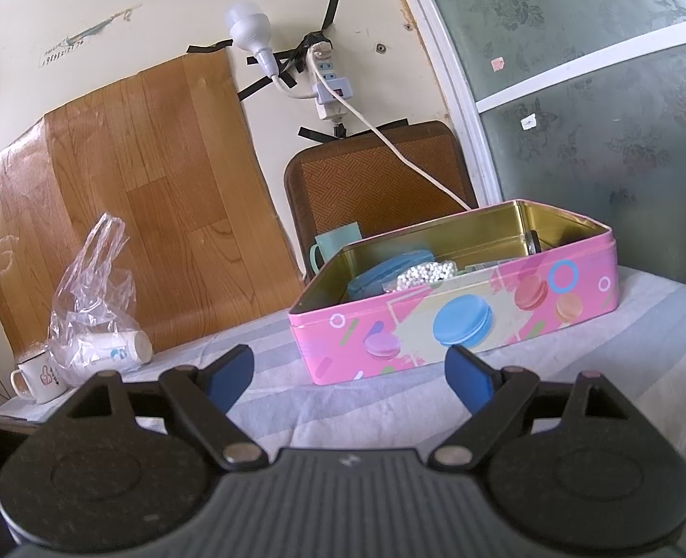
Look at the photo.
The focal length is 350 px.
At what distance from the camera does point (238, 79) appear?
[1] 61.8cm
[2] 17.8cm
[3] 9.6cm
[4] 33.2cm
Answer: [1] 61.8cm
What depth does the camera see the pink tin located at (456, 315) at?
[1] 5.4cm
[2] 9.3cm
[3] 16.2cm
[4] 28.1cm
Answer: [4] 28.1cm
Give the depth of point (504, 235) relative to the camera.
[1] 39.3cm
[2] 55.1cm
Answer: [2] 55.1cm
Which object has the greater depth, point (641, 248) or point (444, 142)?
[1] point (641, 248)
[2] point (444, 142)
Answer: [2] point (444, 142)
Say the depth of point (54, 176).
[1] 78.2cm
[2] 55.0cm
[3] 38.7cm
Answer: [2] 55.0cm
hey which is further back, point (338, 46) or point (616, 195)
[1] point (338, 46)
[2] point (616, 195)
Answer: [1] point (338, 46)
